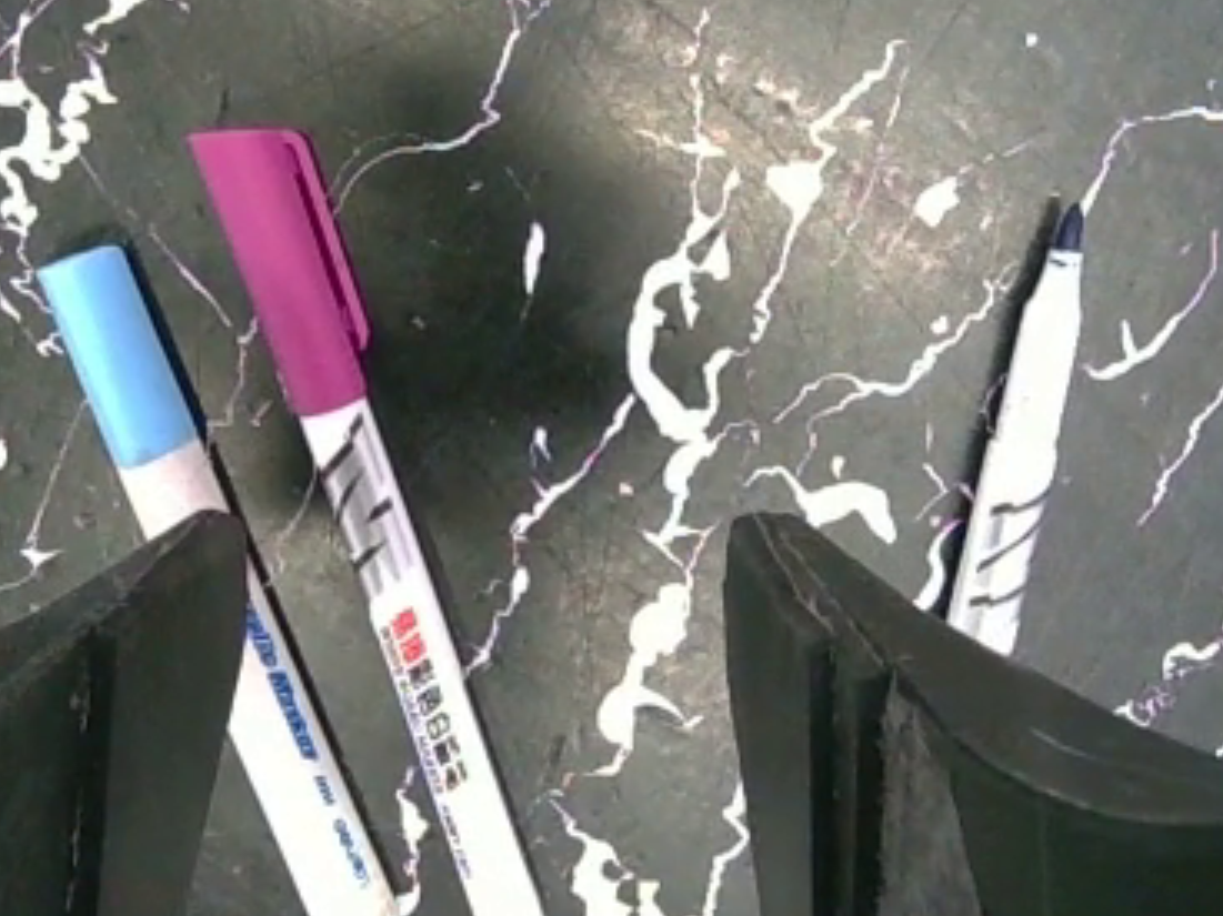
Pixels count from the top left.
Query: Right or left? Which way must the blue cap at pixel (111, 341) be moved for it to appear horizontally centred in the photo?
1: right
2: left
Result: 1
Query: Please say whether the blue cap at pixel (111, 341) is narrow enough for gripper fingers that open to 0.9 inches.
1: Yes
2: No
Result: 1
